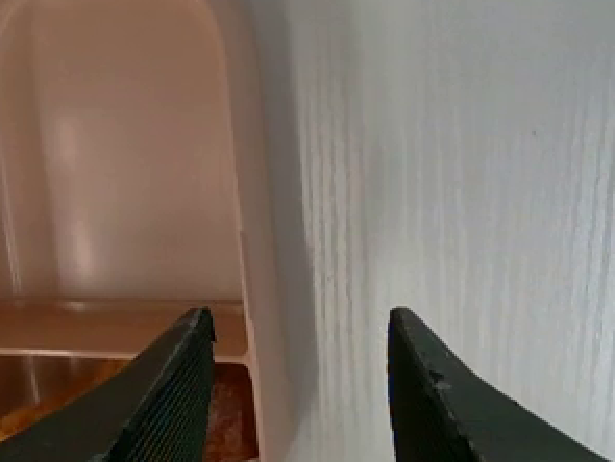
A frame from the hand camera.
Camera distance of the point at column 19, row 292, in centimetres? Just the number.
27.7
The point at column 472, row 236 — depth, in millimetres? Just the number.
250
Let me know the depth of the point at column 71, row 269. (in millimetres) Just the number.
273
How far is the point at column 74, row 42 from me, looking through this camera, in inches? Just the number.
10.1
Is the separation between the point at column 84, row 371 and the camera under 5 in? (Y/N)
N.
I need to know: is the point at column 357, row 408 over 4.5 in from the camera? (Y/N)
Y.
